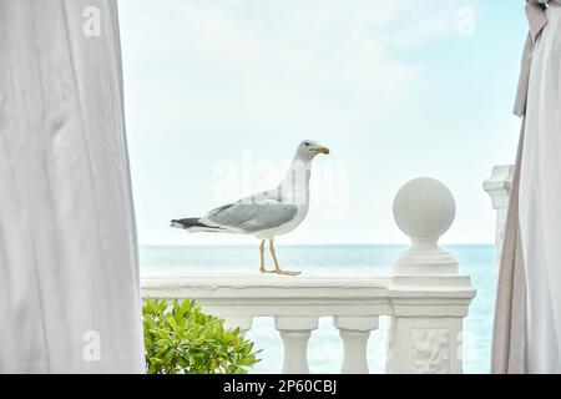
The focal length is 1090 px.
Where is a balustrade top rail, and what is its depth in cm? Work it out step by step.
Position in the image: (354, 296)
Endpoints: (145, 296), (471, 286)
Span in the image = √((471 - 145)² + (296 - 286)²) = 326 px
True span ≈ 98.8 cm
Depth = focal length · true span / span in the image = 1090 · 98.8 / 326 = 330.3 cm
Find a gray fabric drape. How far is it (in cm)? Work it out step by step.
Position in the image: (511, 292)
Endpoints: (506, 372), (521, 132)
Span in the image = √((521 - 506)² + (372 - 132)²) = 240 px
True span ≈ 71.1 cm
Depth = focal length · true span / span in the image = 1090 · 71.1 / 240 = 322.9 cm
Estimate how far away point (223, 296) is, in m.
3.294
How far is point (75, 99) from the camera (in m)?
2.739
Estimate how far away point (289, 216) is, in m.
3.439
